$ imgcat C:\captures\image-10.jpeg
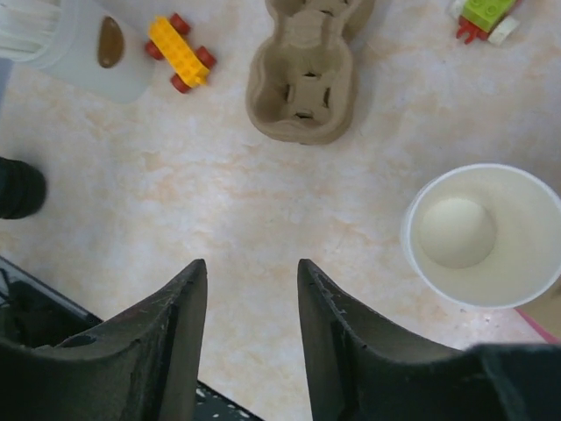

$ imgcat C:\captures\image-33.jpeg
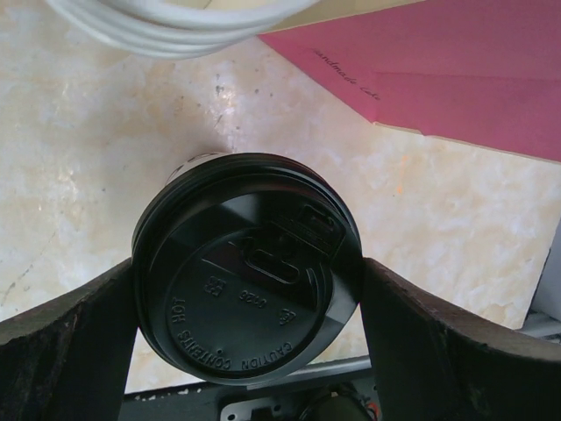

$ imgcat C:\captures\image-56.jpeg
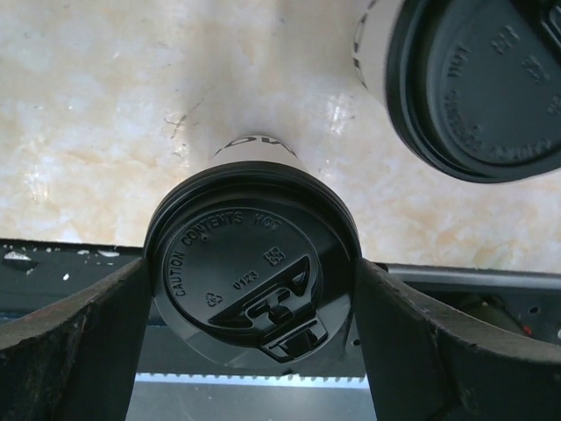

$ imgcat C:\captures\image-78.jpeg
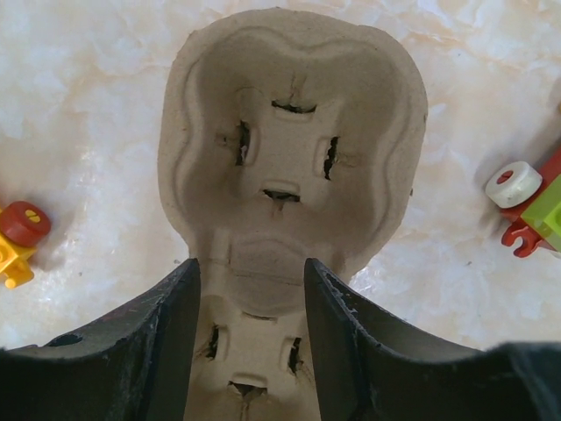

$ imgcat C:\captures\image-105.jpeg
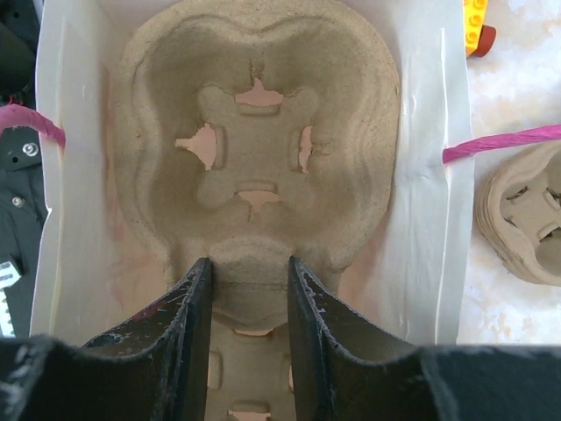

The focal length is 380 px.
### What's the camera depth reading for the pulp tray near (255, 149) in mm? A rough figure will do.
approximately 166 mm

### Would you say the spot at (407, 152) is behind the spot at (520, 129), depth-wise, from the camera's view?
nope

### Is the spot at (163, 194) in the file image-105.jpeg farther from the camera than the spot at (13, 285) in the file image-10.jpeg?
nope

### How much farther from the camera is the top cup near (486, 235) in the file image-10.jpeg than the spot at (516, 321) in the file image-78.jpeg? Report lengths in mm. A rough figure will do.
73 mm

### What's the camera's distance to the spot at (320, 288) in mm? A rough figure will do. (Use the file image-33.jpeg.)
approximately 135 mm

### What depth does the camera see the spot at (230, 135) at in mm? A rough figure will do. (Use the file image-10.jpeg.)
approximately 481 mm

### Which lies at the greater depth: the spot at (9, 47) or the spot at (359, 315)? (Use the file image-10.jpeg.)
the spot at (9, 47)

